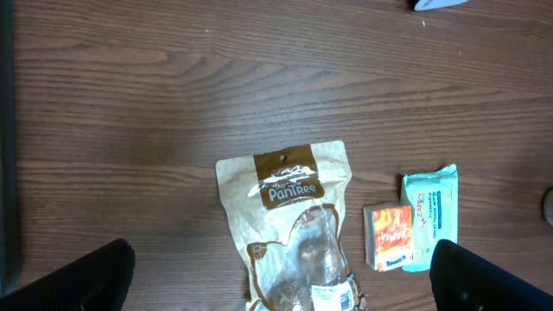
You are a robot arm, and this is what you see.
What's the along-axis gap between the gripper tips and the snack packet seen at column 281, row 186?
192 millimetres
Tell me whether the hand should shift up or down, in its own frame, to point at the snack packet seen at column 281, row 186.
down
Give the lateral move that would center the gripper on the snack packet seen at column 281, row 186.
5 millimetres to the right
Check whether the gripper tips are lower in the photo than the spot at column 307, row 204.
yes
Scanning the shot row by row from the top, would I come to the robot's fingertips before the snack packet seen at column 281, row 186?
no
